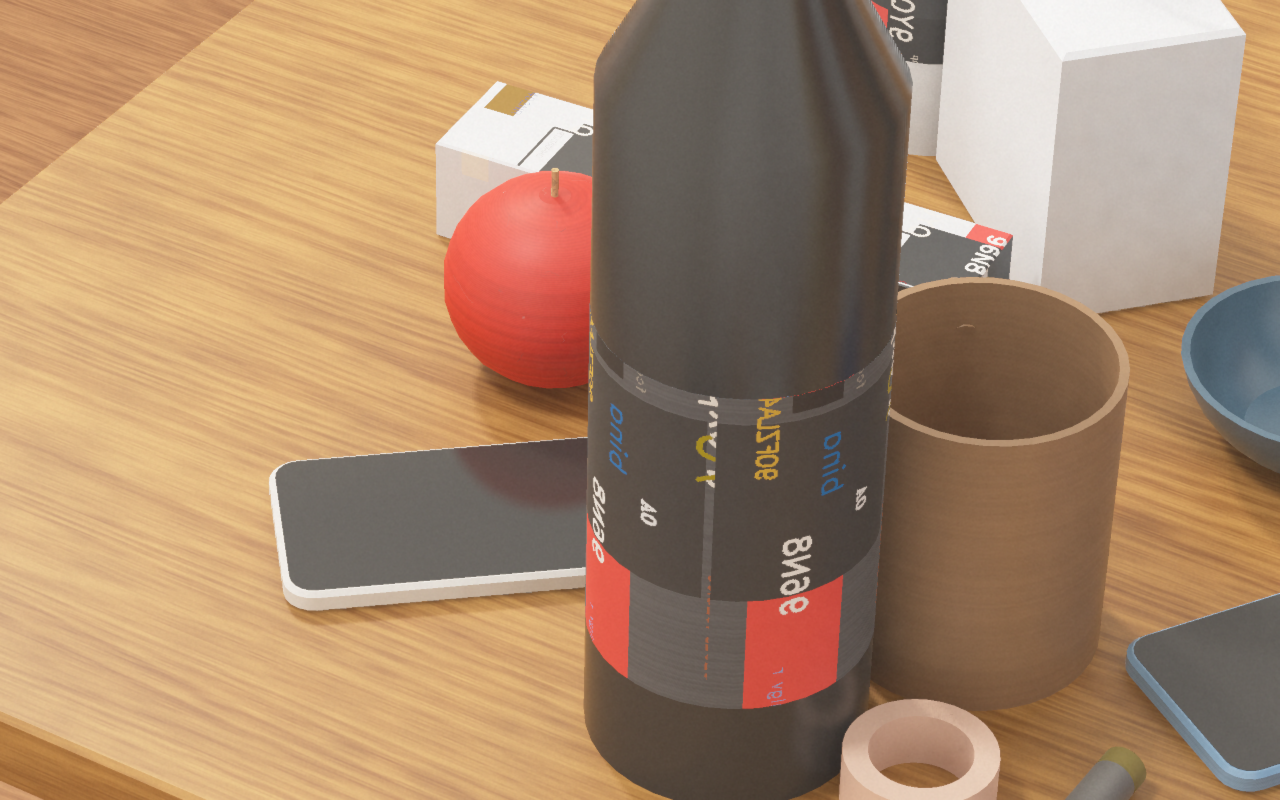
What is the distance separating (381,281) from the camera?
146.4 centimetres

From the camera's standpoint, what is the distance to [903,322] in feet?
4.238

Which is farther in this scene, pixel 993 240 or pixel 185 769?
pixel 993 240

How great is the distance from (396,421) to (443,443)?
20mm

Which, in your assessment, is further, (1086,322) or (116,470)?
(116,470)

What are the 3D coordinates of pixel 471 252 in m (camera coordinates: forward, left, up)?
(1.383, 0.056, 0.049)

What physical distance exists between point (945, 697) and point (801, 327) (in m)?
0.187

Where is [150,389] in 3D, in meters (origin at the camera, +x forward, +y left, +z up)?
(1.412, 0.166, 0.004)

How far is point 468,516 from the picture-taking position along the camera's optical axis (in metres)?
1.348

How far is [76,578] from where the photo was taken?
52.44 inches

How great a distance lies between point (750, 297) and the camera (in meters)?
1.137

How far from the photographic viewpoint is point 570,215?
4.527 feet

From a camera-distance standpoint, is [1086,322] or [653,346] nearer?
[653,346]

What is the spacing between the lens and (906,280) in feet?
4.598

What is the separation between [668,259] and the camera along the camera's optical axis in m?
1.137

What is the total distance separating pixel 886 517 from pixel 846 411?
3.62 inches

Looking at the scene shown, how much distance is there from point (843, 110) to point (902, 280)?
0.951 ft

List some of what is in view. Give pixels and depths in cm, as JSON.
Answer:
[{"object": "mug", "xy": [996, 510], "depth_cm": 124.1}]
